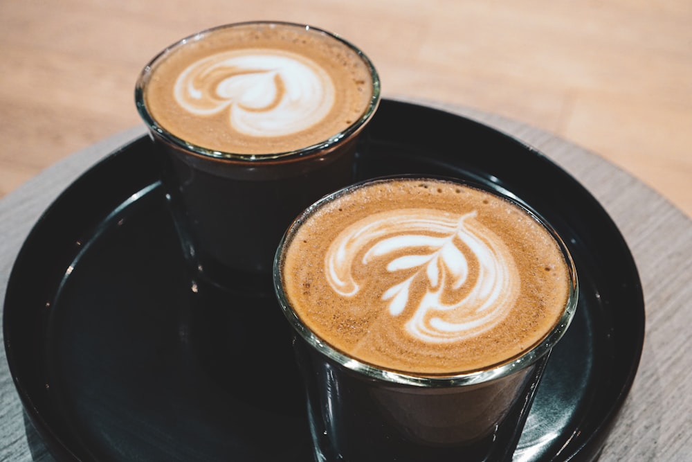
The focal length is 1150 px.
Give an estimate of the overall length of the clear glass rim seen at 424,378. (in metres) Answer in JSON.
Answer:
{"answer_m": 0.082}
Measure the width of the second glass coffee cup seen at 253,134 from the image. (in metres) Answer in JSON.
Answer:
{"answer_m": 0.087}
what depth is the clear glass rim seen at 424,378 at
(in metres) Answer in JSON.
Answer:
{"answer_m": 0.308}
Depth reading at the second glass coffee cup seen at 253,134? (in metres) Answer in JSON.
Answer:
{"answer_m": 0.412}
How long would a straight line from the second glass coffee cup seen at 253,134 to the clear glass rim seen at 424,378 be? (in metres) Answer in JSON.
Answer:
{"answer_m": 0.139}
